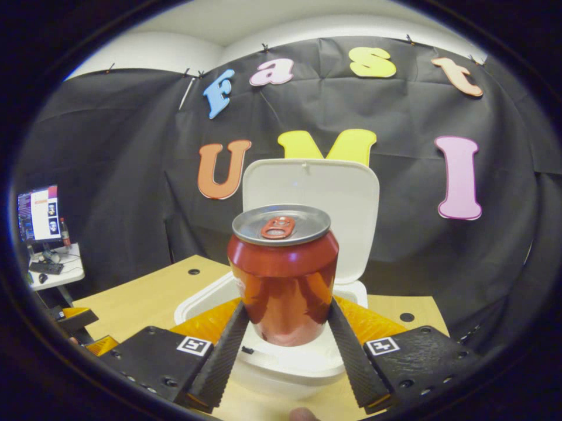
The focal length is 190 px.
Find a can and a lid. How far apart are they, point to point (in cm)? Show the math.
Can: at (284, 249), depth ~ 8.3 cm
Lid: at (276, 225), depth ~ 9.5 cm
Difference across the image ~ 1.2 cm
Depth difference = 9.5 - 8.3 = 1.2 cm
Total distance = sqrt(difference across the image**2 + depth difference**2) = sqrt(1.2**2 + 1.2**2) = 1.7 cm
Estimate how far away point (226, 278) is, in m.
0.270
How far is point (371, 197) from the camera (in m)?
0.224
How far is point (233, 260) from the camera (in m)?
0.091
